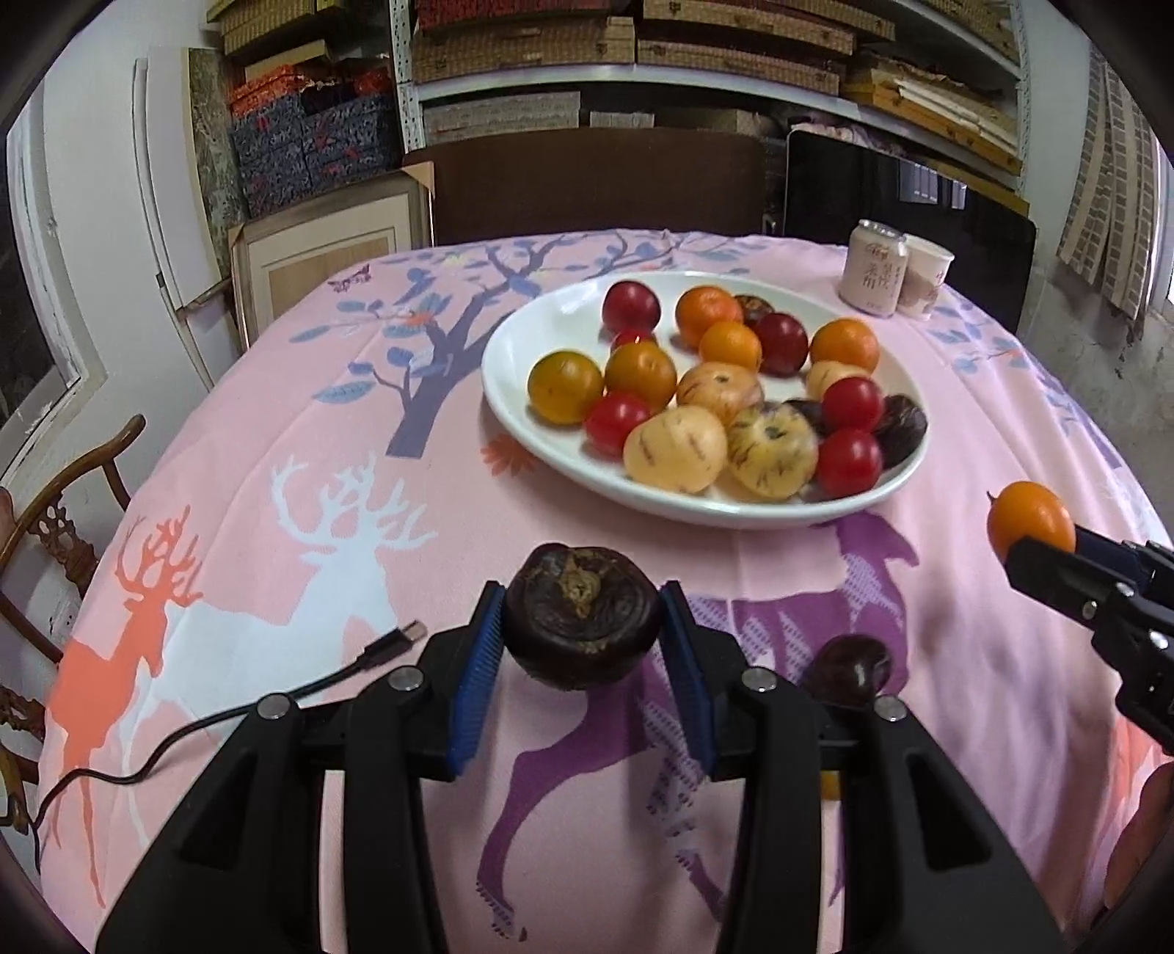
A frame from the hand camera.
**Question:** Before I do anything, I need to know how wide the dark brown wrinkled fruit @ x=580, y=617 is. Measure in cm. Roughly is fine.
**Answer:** 4 centimeters

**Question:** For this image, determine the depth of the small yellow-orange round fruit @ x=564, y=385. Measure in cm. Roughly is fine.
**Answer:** 21 centimeters

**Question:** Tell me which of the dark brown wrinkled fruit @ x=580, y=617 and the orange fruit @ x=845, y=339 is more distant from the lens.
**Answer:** The orange fruit

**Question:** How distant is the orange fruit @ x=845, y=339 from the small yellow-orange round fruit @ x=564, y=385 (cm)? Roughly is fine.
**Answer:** 17 centimeters

